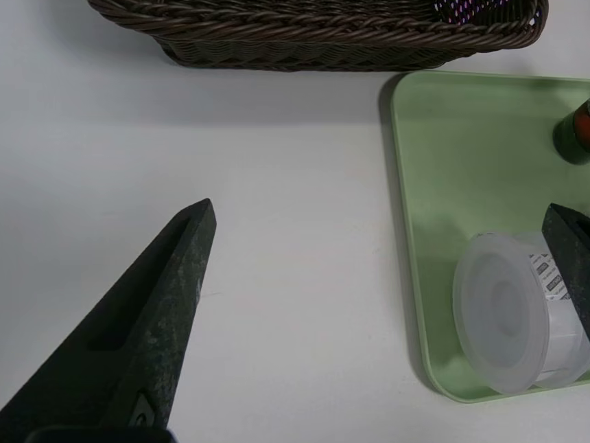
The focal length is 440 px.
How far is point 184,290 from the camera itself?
0.103 m

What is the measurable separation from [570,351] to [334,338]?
15.3 centimetres

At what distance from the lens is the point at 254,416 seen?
29.8cm

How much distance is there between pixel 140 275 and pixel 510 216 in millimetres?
341

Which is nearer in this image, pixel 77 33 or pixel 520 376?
pixel 520 376

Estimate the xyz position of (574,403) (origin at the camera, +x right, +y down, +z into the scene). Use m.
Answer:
(0.223, 0.146, 0.326)

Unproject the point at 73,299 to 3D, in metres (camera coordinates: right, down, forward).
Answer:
(-0.143, 0.051, 0.303)

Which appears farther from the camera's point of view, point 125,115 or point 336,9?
point 336,9

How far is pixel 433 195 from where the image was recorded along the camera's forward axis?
0.355 meters

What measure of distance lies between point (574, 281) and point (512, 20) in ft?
0.888

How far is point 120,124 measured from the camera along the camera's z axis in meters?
0.338

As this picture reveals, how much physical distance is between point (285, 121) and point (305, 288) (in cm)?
13.2

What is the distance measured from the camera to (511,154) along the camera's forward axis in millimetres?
374

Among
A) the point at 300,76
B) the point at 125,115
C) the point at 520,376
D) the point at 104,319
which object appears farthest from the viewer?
the point at 300,76

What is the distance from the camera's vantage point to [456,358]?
32.3cm

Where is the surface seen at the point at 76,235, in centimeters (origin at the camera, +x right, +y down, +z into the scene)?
(-14.6, 0.9, 31.4)

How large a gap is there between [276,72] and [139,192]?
0.144 metres

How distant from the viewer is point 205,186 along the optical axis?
0.334 meters

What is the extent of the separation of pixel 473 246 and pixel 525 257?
0.050 m

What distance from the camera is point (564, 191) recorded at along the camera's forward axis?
37.1 centimetres

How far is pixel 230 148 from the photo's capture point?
13.57 inches

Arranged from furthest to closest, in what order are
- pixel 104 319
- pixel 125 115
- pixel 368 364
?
pixel 125 115
pixel 368 364
pixel 104 319

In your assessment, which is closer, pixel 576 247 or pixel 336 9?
pixel 576 247
